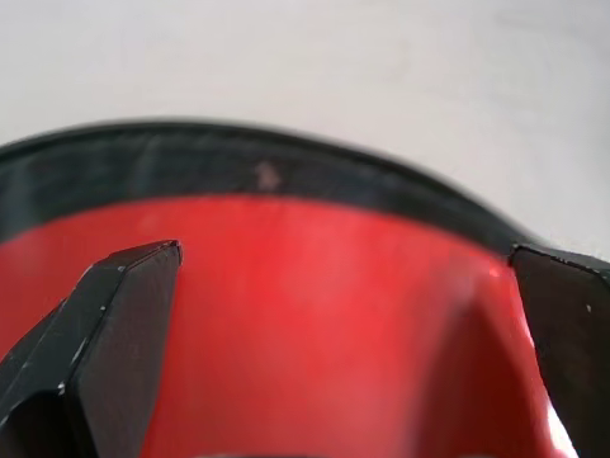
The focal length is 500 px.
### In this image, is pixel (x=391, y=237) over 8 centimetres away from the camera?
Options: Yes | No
Yes

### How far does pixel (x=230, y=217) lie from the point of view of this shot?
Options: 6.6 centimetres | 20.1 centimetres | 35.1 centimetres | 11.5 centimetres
11.5 centimetres

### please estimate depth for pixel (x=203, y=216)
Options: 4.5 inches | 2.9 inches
4.5 inches

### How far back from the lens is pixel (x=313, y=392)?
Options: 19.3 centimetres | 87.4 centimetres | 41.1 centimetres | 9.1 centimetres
9.1 centimetres

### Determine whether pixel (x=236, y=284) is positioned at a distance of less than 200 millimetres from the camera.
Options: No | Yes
Yes

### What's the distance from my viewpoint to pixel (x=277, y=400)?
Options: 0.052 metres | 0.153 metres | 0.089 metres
0.089 metres

